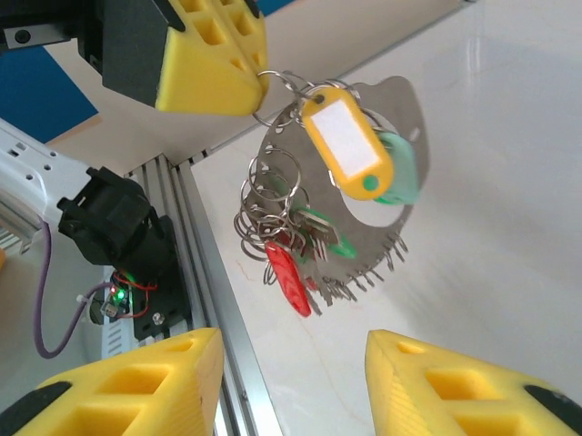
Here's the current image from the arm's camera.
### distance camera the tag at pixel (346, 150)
137 millimetres

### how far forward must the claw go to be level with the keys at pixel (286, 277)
68 millimetres

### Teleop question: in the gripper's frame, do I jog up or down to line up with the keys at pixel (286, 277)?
down

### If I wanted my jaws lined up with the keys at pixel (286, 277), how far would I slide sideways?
3 millimetres to the left

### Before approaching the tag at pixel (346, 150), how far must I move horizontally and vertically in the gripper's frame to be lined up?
20 millimetres to the right, 34 millimetres up

